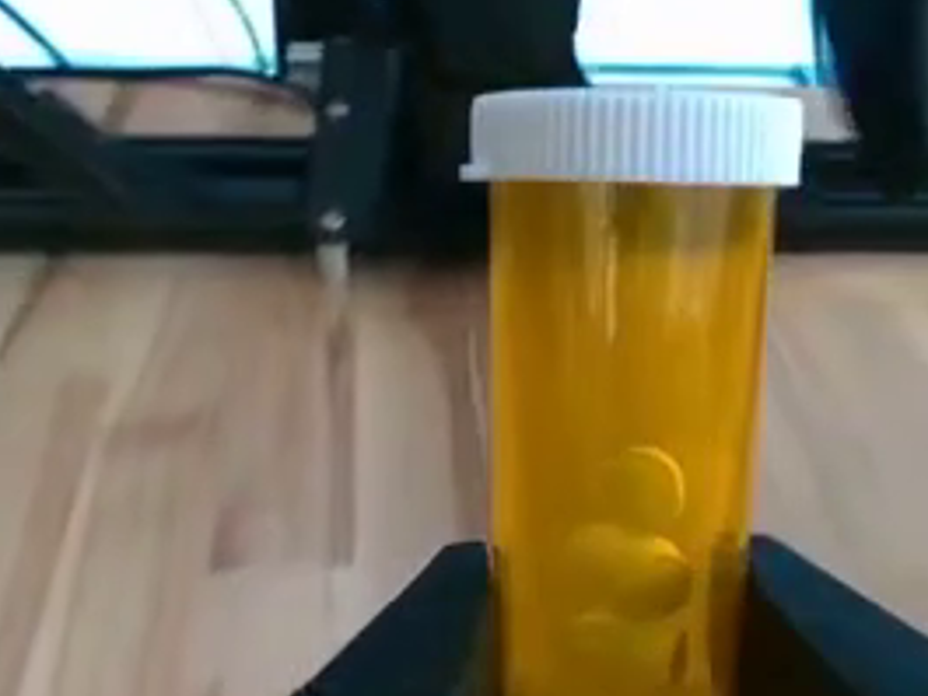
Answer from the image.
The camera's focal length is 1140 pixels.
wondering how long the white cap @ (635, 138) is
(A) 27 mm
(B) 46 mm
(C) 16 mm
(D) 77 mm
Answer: (A)
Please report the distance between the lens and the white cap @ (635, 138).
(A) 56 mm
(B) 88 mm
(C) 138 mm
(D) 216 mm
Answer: (B)
